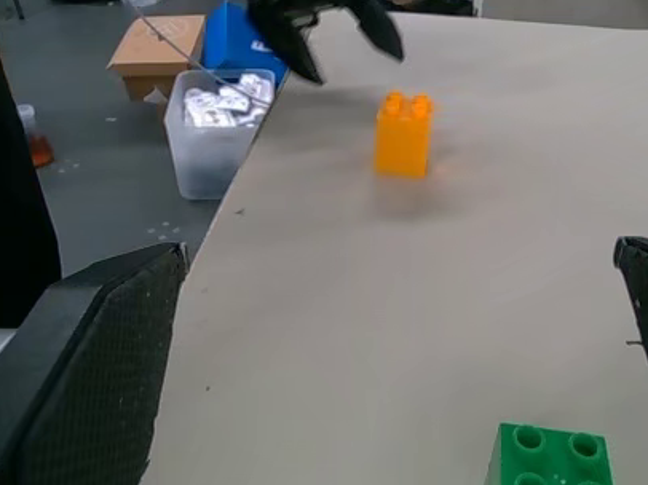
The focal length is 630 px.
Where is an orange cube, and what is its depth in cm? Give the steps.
Position in the image: (406, 118)
Edge pixels: (399, 174), (406, 97)
Size in the image = √((406 - 399)² + (174 - 97)²) = 77 px
Physical size ≈ 4.4 cm
Distance = focal length · physical size / size in the image = 630 · 4.4 / 77 = 36.0 cm
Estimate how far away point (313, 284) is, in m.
0.29
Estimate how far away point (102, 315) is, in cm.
7.1
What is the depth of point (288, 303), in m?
0.28
